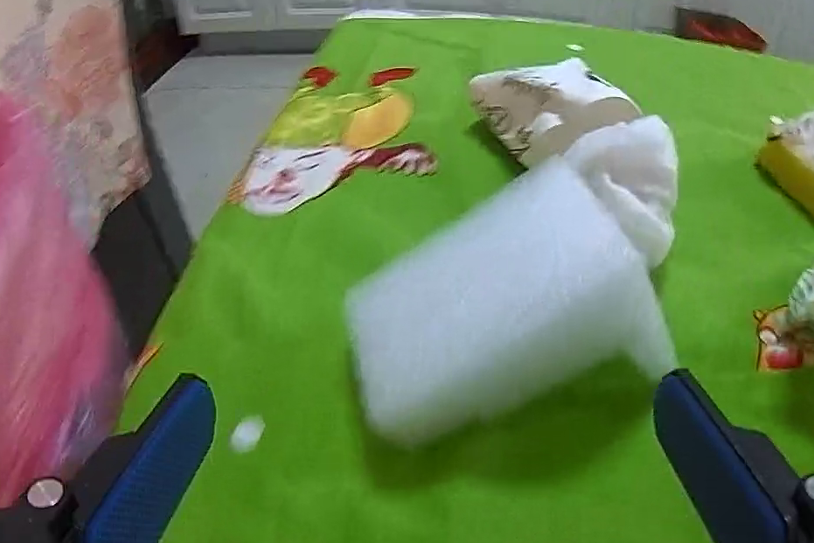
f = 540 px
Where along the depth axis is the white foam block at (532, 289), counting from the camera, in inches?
Approximately 5.4 in.
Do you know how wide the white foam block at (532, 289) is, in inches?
Approximately 2.3 in.
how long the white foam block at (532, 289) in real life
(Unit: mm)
Approximately 86 mm.
